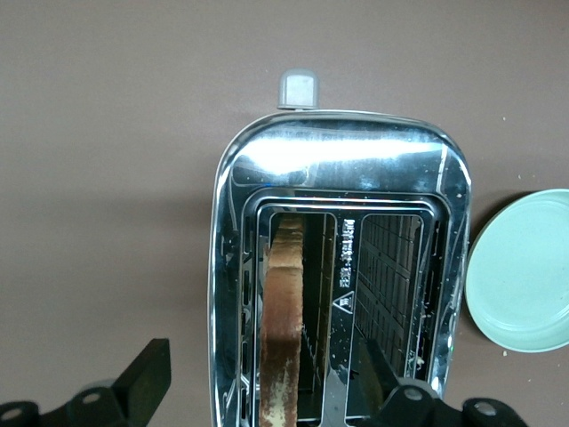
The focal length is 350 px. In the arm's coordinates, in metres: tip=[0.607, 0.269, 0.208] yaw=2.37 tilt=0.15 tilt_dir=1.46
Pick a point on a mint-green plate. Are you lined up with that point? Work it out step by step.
Mint-green plate: pixel (518, 264)
Going straight down, the gripper lands at: (265, 347)
Gap right in the image ≈ 0.308 m
Gap up in the image ≈ -0.052 m (measured parallel to the ground, though from here the point appears above the landing spot)
Image right, in the arm's axes = (cos(yaw), sin(yaw)) = (cos(2.37), sin(2.37)) = (-0.717, 0.697)
Image up, in the arm's axes = (-sin(yaw), cos(yaw)) = (-0.697, -0.717)
Move = gap right * image right + gap up * image up = 0.308 * (-0.717, 0.697) + (-0.052) * (-0.697, -0.717) = (-0.185, 0.252) m
New position = tip + move = (0.607, 0.269) + (-0.185, 0.252) = (0.422, 0.521) m
Length of the move = sqrt((-0.185)^2 + 0.252^2) = 0.313 m
Lined up (within 0.02 m)? 0.313 >= 0.02, so no
